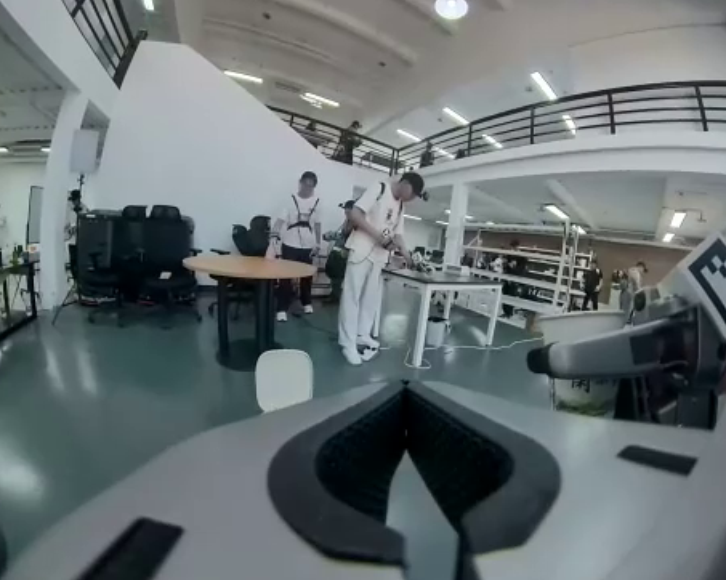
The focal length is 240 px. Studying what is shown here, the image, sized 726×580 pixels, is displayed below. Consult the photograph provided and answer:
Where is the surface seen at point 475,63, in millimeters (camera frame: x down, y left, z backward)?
(-4881, -2255, -3543)

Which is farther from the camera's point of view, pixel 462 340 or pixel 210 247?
pixel 210 247

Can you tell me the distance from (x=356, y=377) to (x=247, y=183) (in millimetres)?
2915

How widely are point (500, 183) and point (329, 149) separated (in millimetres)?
3955

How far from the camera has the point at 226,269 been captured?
136.0 centimetres

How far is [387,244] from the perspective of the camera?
5.851ft

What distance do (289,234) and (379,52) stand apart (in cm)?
539.6

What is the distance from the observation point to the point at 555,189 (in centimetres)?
315.7

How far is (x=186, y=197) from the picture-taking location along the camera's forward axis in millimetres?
2708

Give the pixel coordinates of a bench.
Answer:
[438, 277]

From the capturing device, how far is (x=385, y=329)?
276.4cm

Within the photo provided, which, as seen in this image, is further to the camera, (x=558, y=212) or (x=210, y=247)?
(x=558, y=212)

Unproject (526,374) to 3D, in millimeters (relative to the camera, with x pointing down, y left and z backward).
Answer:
(791, -1431, -1827)

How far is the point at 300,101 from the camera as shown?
6.368 m

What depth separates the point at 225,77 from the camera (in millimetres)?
2534

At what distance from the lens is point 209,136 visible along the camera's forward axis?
8.741ft

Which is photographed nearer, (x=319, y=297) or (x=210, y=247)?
(x=210, y=247)

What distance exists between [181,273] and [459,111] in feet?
24.231
